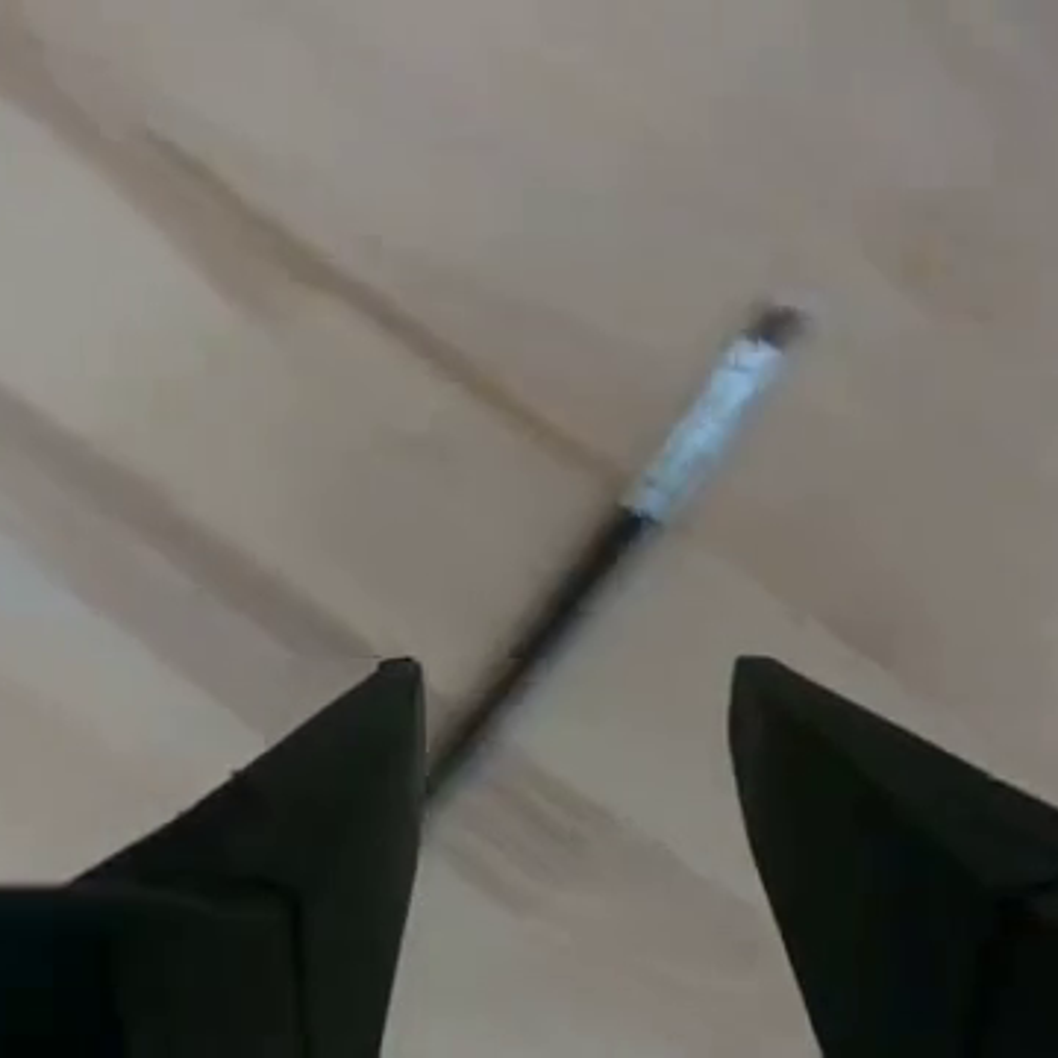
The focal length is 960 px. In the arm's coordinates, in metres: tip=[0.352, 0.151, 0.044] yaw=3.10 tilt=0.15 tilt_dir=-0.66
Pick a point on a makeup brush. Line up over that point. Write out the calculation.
Makeup brush: at (624, 545)
Spot straight below the gripper: (581, 572)
Offset right in the picture ≈ 0.007 m
Offset up in the picture ≈ 0.005 m
Picture right, in the arm's axes = (cos(yaw), sin(yaw)) = (cos(3.10), sin(3.10)) = (-0.999, 0.042)
Picture up, in the arm's axes = (-sin(yaw), cos(yaw)) = (-0.042, -0.999)
Move = offset right · picture right + offset up · picture up = 0.007 · (-0.999, 0.042) + 0.005 · (-0.042, -0.999) = (-0.007, -0.005) m
Goal = tip + move = (0.352, 0.151) + (-0.007, -0.005) = (0.345, 0.146) m
Length of the move = √((-0.007)² + (-0.005)²) = 0.009 m
Lined up before moving (within 0.02 m)? 0.009 < 0.02, so yes
